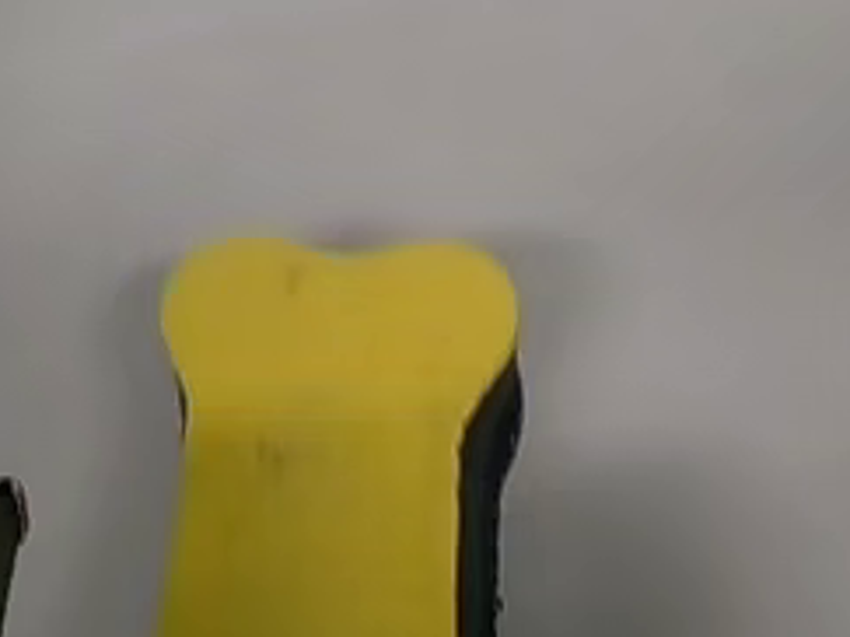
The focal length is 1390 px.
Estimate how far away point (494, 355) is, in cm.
13.2
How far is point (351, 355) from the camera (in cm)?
13.4
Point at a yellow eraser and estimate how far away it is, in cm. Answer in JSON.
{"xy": [309, 614], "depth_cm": 12.5}
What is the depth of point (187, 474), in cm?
13.2
